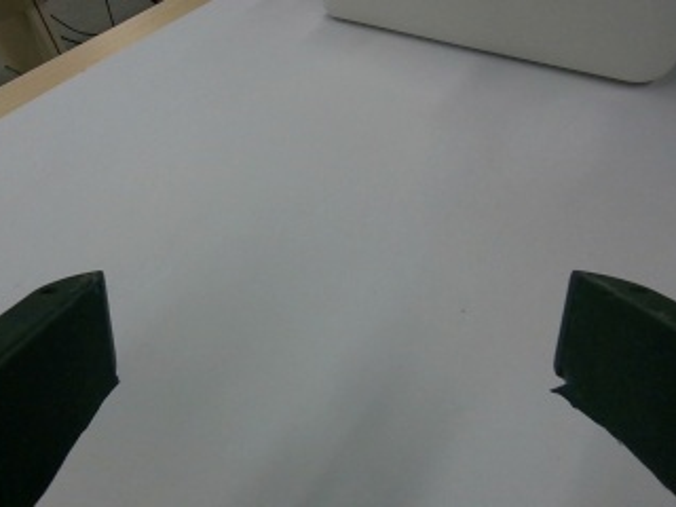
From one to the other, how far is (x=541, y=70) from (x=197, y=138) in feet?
0.81

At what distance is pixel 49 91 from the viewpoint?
350 mm

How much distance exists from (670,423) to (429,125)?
0.834 ft

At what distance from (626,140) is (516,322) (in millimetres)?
156

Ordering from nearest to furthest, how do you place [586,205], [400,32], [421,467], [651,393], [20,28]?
[651,393], [421,467], [586,205], [400,32], [20,28]

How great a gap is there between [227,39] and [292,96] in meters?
0.12

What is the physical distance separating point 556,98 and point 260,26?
0.835ft

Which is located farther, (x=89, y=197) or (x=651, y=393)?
(x=89, y=197)

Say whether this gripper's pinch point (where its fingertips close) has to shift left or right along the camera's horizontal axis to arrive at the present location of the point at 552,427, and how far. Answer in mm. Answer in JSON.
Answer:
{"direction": "right", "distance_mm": 81}

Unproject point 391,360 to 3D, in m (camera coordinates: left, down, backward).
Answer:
(-0.022, 0.045, -0.198)

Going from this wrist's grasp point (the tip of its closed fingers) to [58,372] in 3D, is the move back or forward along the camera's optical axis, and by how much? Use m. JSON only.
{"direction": "back", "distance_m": 0.045}

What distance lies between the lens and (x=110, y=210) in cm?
26.1

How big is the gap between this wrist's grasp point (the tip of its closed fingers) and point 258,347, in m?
0.10

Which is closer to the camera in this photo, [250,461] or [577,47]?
[250,461]

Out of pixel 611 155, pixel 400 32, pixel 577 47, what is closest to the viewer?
pixel 611 155

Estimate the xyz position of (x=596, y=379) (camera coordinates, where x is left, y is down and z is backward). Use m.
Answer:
(-0.046, 0.023, -0.086)

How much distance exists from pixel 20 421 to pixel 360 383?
0.475ft

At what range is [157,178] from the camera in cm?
27.8

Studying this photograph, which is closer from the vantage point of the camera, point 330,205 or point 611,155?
point 330,205

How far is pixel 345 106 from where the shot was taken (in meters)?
0.32

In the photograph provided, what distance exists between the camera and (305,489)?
16.6 cm

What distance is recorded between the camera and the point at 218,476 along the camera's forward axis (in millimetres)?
168

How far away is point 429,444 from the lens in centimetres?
17.6

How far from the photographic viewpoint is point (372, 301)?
0.22 meters

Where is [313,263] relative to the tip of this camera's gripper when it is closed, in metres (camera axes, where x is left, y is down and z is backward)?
(0.012, -0.003, -0.119)

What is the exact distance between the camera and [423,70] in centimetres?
34.7

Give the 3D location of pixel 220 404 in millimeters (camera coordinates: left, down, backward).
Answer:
(49, 62, -186)
